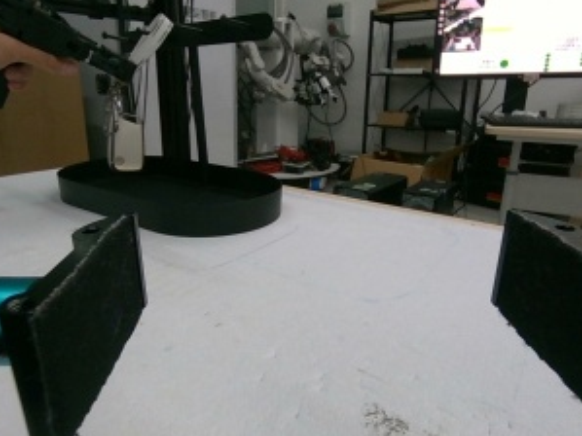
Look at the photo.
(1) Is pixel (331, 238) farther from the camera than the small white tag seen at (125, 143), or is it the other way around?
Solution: It would be the small white tag seen at (125, 143).
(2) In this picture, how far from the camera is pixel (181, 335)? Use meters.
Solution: 0.230 meters from the camera.
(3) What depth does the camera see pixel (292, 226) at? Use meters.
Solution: It's 0.405 meters away.
